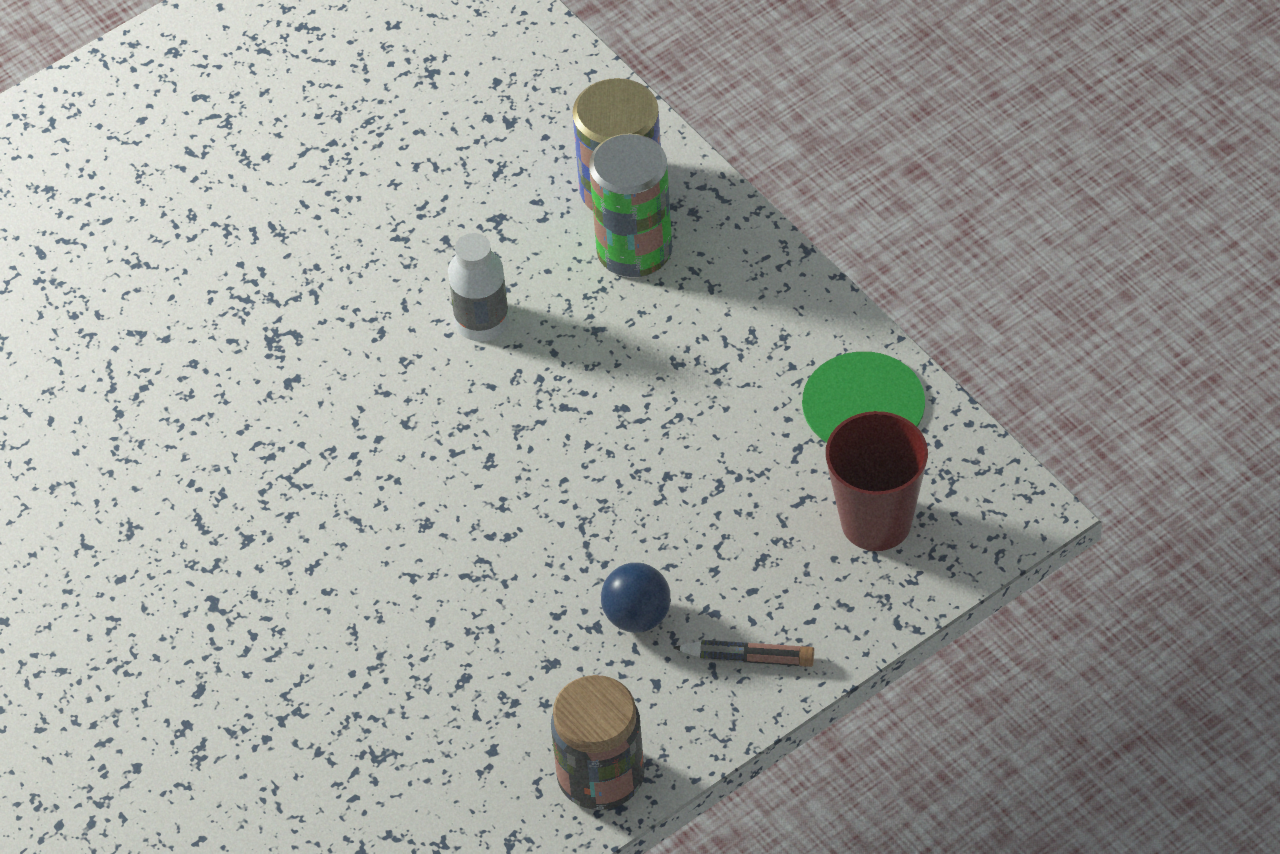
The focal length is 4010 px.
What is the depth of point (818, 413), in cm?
336.4
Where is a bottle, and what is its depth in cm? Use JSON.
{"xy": [478, 289], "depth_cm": 337.4}
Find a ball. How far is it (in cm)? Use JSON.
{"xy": [635, 597], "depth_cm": 320.5}
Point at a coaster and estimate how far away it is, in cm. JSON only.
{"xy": [860, 390], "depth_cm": 337.7}
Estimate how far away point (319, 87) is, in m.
3.609
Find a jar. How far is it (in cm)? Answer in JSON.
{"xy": [597, 742], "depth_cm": 307.2}
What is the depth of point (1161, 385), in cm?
442.0
